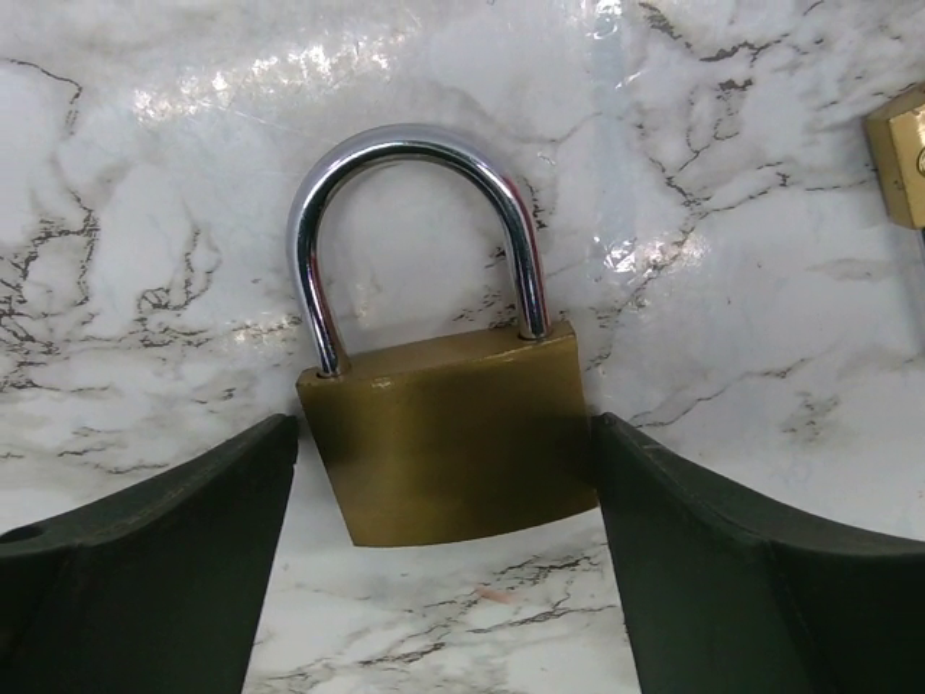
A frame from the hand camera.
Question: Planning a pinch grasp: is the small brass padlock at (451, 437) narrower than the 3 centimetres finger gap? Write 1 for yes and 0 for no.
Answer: 0

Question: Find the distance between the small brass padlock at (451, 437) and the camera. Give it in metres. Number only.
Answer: 0.136

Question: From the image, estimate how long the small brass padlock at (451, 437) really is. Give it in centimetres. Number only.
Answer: 10.1

